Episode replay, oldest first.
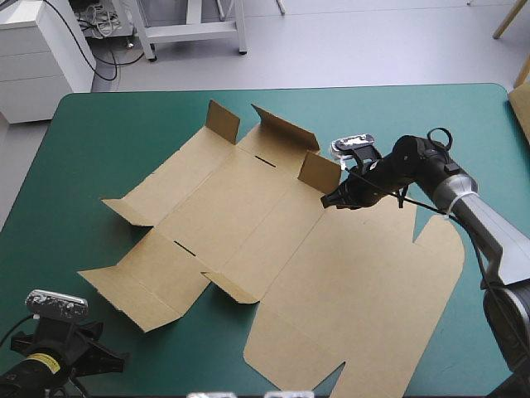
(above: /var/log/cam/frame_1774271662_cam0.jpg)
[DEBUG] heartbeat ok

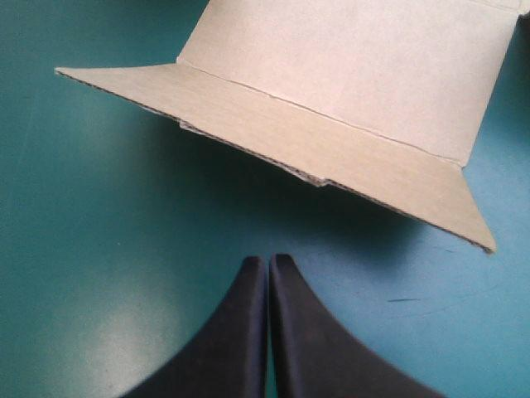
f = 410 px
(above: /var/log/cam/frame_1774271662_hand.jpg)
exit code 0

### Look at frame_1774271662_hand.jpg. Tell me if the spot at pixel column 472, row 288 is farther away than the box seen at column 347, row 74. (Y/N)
N

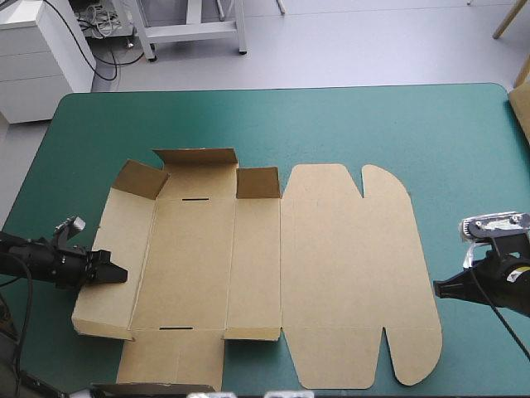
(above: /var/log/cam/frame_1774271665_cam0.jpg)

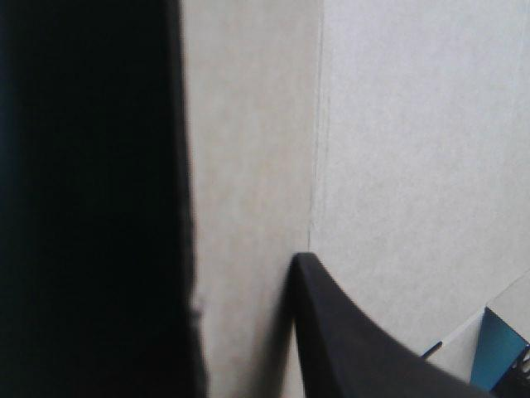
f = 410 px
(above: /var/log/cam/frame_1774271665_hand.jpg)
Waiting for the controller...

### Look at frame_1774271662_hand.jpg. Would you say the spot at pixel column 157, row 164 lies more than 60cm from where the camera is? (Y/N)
N

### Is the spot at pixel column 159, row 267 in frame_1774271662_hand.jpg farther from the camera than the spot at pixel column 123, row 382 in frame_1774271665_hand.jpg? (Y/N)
Y

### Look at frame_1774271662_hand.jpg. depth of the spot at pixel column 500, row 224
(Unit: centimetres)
about 21.0cm

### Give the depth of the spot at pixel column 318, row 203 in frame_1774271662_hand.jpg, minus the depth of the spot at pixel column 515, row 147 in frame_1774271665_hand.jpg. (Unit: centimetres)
-3.7cm

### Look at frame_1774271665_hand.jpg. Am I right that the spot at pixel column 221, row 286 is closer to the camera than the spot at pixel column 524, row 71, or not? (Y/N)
Y

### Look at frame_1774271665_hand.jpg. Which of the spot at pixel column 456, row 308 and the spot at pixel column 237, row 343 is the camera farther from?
the spot at pixel column 456, row 308

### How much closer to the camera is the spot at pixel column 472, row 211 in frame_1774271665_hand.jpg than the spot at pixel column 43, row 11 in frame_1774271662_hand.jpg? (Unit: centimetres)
3.8cm

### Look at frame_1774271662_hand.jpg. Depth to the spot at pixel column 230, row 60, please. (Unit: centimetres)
about 25.1cm

